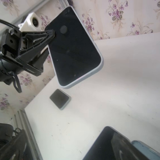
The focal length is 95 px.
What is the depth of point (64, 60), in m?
0.158
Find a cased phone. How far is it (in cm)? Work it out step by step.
Position in the image: (74, 48)
Edges: (50, 57), (90, 35)
Apparent size = sqrt((90 - 50)^2 + (57 - 35)^2) = 46 px
Actual size ≈ 7.5 cm
Distance = focal length * actual size / apparent size = 95 * 7.5 / 46 = 15.5 cm
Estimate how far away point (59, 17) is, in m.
0.192
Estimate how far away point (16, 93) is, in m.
0.664
